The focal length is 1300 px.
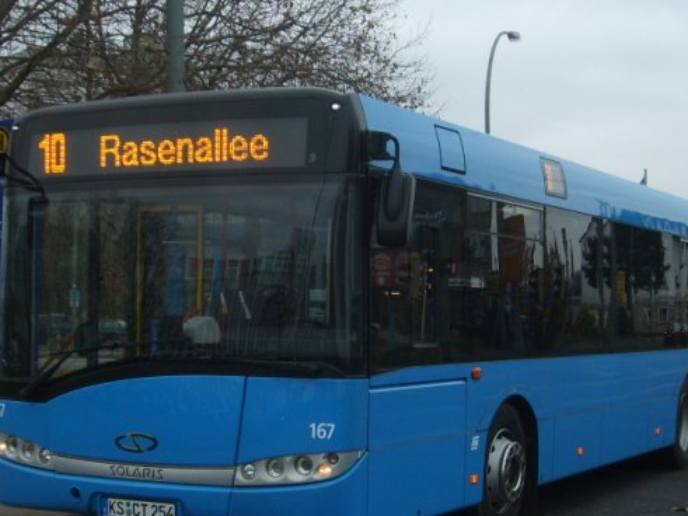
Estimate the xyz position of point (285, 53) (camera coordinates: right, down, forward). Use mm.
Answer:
(-943, -3267, 20995)

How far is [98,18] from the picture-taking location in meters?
19.7

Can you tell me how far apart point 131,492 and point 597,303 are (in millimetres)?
5094

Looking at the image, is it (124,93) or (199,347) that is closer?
(199,347)

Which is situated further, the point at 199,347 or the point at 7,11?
the point at 7,11

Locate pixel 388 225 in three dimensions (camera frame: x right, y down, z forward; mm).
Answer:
(250, -182, 7224)

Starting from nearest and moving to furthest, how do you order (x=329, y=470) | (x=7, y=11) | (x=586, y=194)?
(x=329, y=470), (x=586, y=194), (x=7, y=11)

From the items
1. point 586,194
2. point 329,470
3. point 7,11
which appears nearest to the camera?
point 329,470

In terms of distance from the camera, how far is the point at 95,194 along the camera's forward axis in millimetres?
8225

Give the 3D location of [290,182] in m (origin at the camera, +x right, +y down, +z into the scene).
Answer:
(-0.31, -0.44, 7.66)

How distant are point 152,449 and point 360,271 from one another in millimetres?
1674

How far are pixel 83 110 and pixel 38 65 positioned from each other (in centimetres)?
1164

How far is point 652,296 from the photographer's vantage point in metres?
12.9

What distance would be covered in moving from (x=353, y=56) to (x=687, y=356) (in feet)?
31.6

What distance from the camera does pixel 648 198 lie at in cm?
1304

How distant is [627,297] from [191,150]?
5.57 metres

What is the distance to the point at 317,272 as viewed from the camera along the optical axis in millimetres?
7459

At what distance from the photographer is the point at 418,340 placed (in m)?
8.10

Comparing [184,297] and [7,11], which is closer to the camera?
[184,297]

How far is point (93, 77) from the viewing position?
20.1 m

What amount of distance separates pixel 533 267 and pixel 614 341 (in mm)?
2170

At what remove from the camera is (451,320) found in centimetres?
856

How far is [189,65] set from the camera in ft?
68.3
